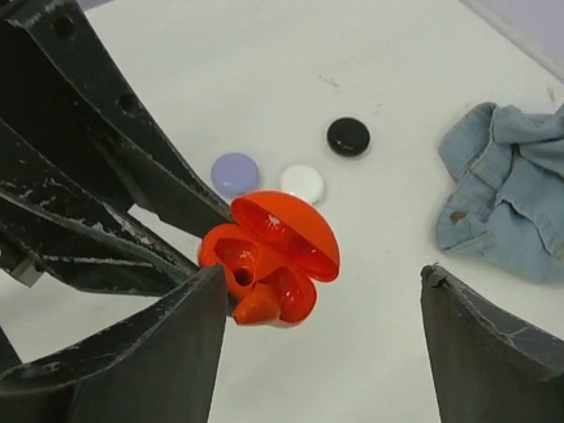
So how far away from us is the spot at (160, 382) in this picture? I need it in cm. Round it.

approximately 9 cm

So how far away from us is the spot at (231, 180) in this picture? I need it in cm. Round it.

approximately 52 cm

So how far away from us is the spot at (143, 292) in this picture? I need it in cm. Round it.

approximately 21 cm

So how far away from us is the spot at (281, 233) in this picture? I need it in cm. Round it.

approximately 19 cm

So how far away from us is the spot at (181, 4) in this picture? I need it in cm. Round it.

approximately 67 cm

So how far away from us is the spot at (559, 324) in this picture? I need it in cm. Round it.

approximately 48 cm

